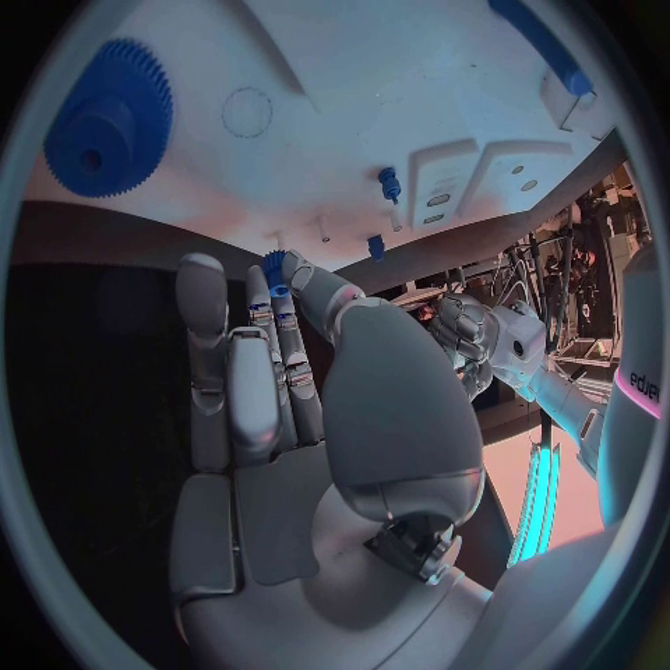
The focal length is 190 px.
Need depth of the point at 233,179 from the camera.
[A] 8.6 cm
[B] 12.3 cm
A

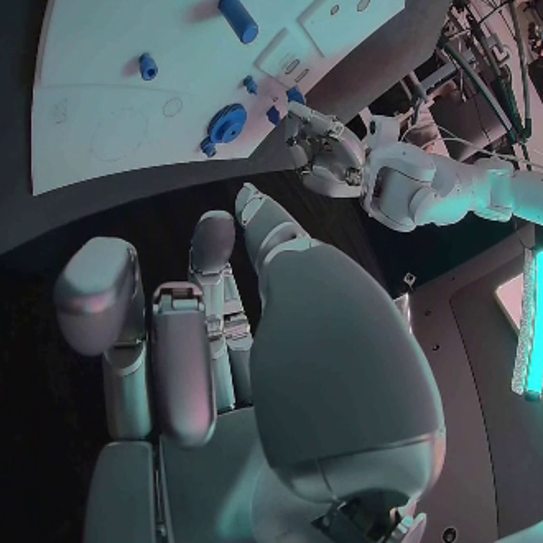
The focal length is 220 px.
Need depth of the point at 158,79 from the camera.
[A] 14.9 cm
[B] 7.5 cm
A

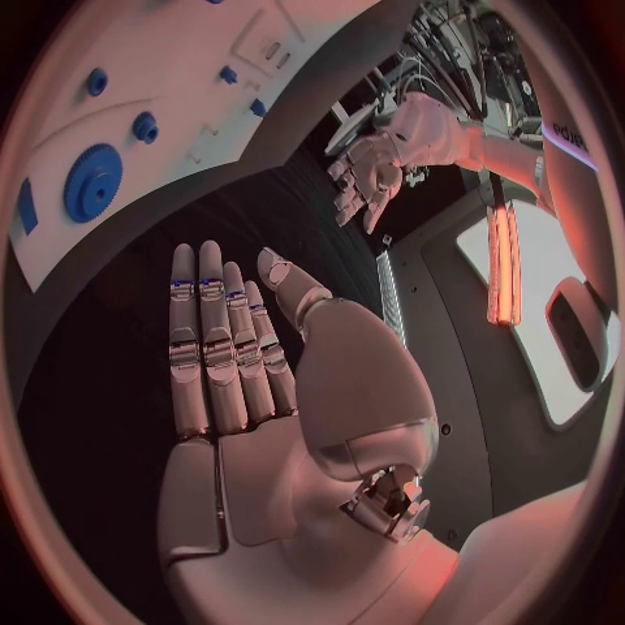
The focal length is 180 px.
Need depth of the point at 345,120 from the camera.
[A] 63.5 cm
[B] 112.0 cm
B

